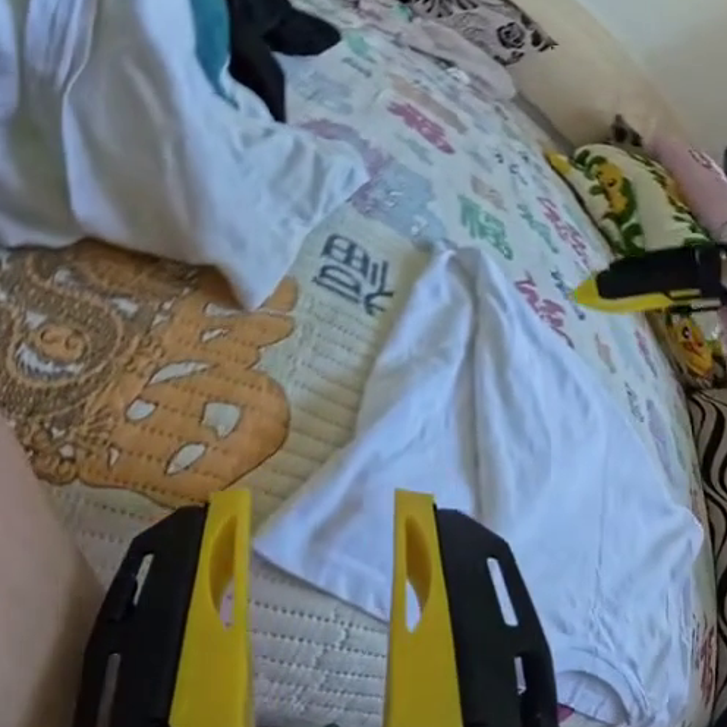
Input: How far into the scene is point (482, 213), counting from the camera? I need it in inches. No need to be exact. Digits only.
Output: 19
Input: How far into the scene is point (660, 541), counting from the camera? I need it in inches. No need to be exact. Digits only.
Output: 15
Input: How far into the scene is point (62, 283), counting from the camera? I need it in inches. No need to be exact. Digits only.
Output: 7
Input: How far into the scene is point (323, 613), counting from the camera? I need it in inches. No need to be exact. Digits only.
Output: 6
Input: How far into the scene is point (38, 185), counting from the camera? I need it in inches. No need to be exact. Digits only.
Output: 6
